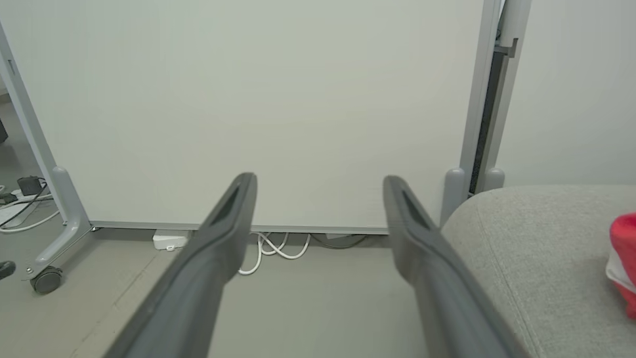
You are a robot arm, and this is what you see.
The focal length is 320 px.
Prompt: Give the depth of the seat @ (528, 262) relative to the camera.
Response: approx. 11.8 in

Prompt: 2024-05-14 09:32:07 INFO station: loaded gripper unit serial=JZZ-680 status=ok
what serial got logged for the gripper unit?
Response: JZZ-680

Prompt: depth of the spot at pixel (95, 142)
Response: approx. 29.9 in

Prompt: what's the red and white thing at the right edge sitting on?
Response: the grey fabric-covered surface

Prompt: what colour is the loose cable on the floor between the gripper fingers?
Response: It's white.

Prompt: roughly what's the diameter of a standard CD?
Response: 12 cm

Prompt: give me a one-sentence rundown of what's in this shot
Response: Two grey gripper fingers point toward white panels on a grey floor, with cables behind them, a grey fabric-covered surface on the right and something red and white at the edge.

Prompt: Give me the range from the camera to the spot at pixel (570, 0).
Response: approx. 20.2 in

